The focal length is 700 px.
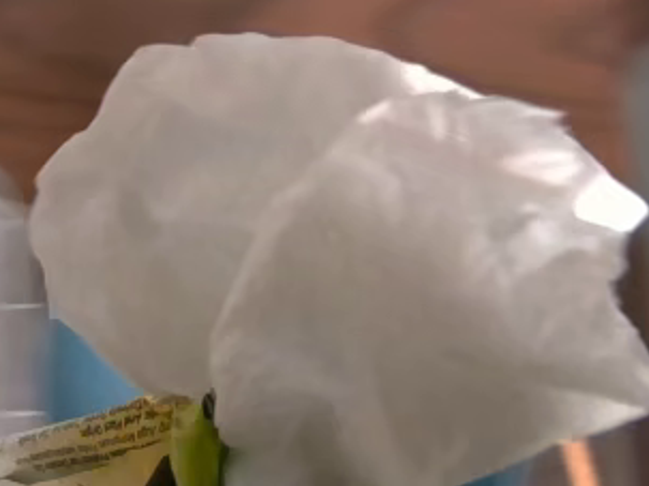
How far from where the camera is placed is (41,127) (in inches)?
11.93

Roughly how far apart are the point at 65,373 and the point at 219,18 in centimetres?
18.7

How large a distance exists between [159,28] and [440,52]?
14.7cm

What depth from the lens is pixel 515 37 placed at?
1.303 ft

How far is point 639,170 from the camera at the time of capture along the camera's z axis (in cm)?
40.3

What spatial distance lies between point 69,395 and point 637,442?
0.28 metres

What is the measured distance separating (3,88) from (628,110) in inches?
12.95

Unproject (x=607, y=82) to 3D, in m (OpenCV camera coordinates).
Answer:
(0.152, -0.088, 0.415)

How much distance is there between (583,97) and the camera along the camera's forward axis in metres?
0.41

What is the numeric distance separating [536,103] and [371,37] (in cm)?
9.7

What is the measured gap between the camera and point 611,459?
0.38 metres

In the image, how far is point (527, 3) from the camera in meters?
0.40

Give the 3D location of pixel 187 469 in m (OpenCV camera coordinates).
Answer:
(-0.014, 0.023, 0.069)

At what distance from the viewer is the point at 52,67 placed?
12.14 inches

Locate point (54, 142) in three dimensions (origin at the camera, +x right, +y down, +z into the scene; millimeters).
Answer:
(-124, -46, 304)

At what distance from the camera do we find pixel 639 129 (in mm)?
404

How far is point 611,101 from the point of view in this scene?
414 millimetres
